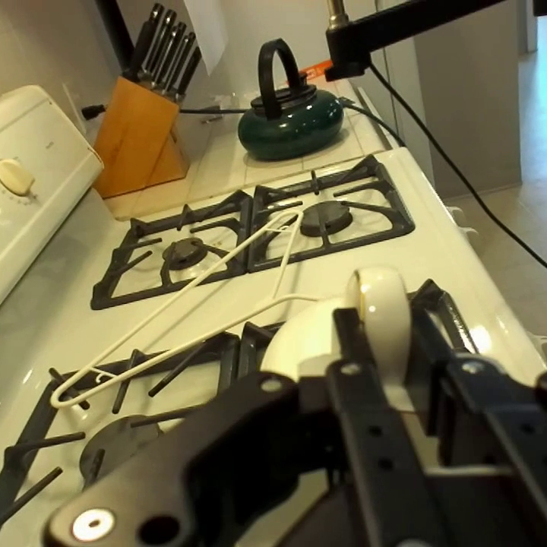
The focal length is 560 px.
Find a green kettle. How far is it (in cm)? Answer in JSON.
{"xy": [292, 125], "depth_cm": 118.4}
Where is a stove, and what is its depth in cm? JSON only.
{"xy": [432, 250], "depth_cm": 70.7}
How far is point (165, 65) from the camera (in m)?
1.176
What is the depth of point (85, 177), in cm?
101.8
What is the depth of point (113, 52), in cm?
163.5
